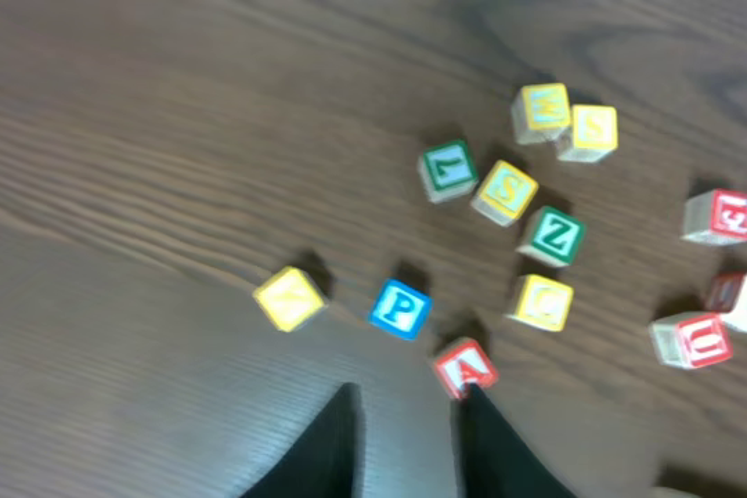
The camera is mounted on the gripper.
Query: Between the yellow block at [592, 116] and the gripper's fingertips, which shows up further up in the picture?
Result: The yellow block at [592, 116].
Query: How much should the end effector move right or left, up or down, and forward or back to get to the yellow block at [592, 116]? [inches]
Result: Right by 5 in; up by 1 in; forward by 10 in.
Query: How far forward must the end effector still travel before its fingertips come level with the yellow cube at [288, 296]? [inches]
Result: About 7 in.
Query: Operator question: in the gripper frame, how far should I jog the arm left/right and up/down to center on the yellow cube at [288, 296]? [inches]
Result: Left by 3 in; down by 3 in.
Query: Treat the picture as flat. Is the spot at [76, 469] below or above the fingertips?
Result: Below.
